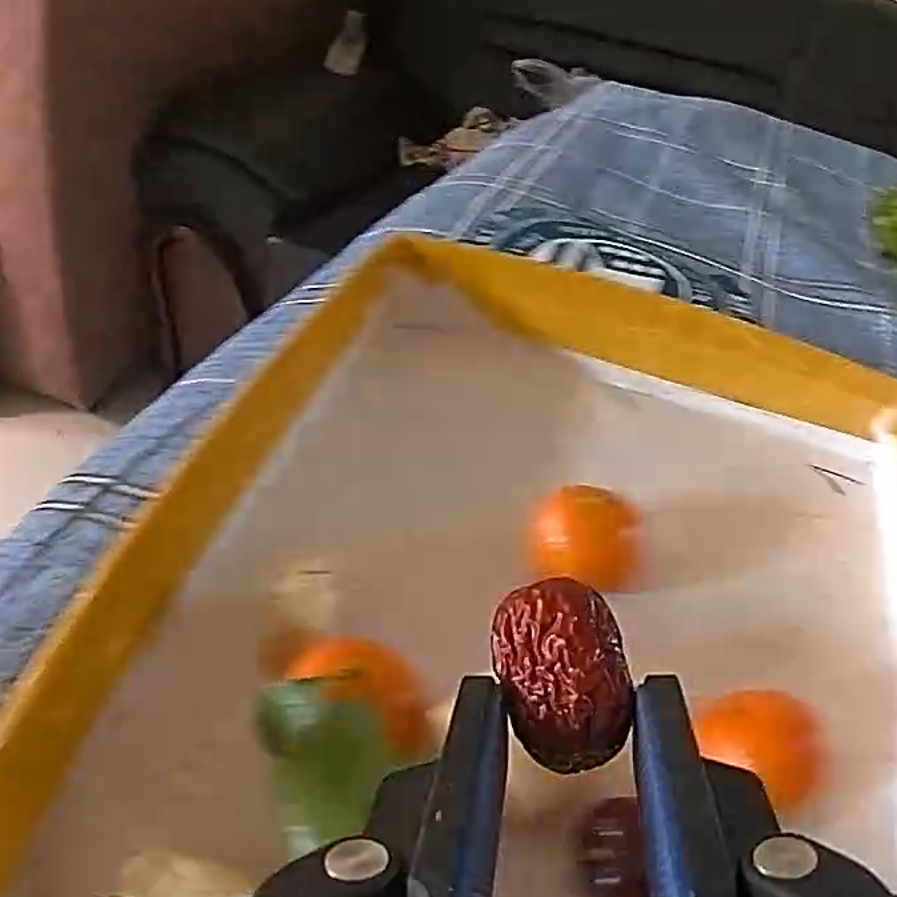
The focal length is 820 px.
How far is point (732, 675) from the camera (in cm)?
24.6
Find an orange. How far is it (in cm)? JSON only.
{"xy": [756, 729], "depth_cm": 19.7}
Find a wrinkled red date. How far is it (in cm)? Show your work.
Location: (563, 675)
Edge pixels: (533, 583), (594, 766)
Size in the image = sqrt((594 - 533)^2 + (766 - 583)^2) = 193 px
Real size: about 3.0 cm
Distance from the camera = focal length * real size / size in the image = 820 * 3.0 / 193 = 12.7 cm
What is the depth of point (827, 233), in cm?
51.9
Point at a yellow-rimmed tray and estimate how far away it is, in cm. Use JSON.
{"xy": [459, 380], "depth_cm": 31.9}
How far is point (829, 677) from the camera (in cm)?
25.0
